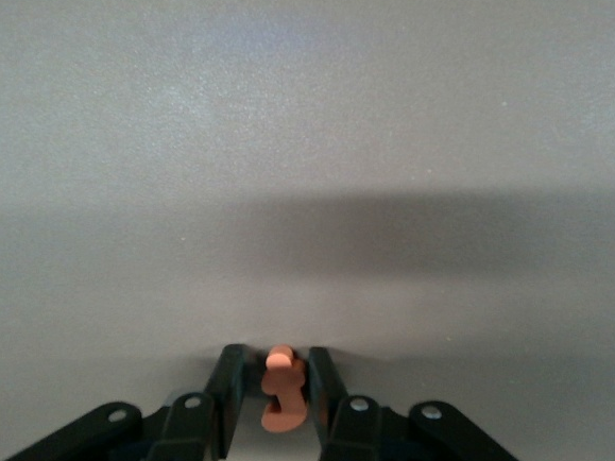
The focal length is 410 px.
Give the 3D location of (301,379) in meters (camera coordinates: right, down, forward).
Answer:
(-0.002, 0.053, 0.147)

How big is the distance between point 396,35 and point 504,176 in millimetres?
61

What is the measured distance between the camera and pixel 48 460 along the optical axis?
0.10 metres

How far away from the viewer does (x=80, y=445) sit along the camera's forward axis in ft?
0.33

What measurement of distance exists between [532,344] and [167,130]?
153 mm

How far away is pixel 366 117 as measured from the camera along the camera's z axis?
14.1 cm

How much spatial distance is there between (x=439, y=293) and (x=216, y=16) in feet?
0.41

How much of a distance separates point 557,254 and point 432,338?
53 millimetres

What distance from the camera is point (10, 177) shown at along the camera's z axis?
0.15 metres

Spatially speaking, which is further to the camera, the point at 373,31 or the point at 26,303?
the point at 26,303

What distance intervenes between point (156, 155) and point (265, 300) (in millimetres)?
66

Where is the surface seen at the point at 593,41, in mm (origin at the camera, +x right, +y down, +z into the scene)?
(94, -62, 133)

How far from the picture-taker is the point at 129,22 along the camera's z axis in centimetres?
14.3

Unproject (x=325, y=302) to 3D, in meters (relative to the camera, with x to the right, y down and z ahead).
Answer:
(0.007, 0.026, 0.151)

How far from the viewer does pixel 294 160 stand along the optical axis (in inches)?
5.72

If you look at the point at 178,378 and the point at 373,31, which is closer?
the point at 373,31

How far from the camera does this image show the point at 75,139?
15.0cm

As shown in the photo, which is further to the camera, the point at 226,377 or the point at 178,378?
the point at 178,378

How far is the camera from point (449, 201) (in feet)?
0.47

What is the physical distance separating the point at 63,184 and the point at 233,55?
0.08m

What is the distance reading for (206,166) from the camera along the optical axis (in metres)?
0.15
